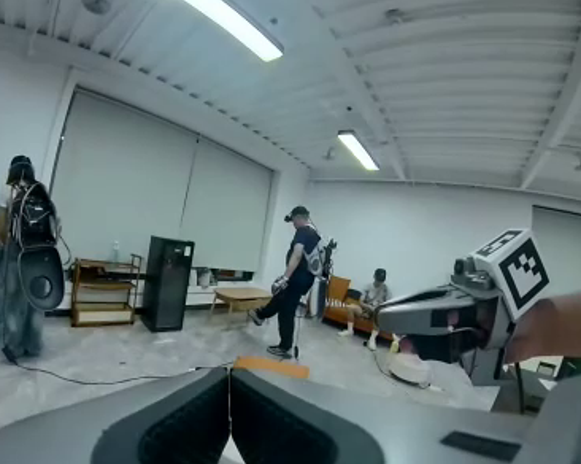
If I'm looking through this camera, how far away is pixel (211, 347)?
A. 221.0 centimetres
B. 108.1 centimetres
A

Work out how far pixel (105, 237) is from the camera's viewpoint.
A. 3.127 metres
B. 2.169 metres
B

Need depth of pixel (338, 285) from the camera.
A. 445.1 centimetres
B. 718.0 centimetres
A

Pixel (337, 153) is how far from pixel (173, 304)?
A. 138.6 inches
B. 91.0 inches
A

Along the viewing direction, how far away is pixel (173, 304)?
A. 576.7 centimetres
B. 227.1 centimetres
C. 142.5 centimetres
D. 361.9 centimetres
B

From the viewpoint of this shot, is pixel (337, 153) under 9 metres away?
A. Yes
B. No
A

